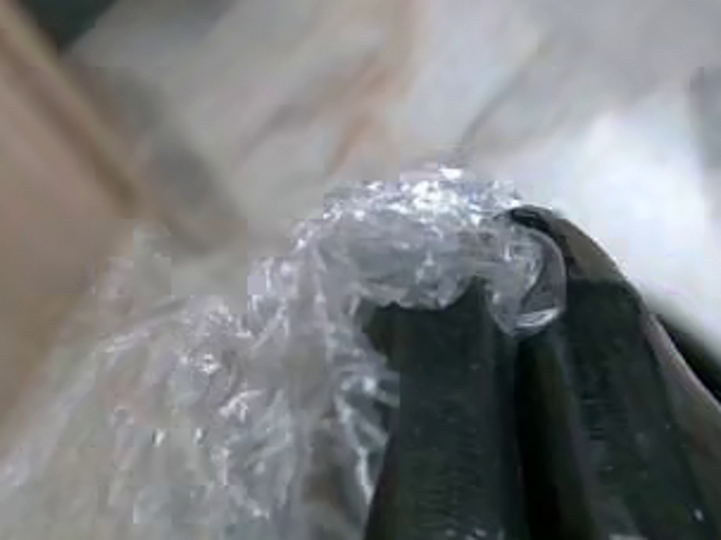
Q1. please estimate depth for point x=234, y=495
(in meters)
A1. roughly 0.094 meters

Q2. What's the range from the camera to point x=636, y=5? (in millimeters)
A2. roughly 923 millimeters

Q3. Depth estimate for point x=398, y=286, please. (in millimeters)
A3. roughly 84 millimeters

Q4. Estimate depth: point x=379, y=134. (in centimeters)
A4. roughly 91.9 centimeters

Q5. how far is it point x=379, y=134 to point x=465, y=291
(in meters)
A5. roughly 0.846 meters

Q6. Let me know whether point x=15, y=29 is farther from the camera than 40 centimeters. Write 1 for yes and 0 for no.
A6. 1

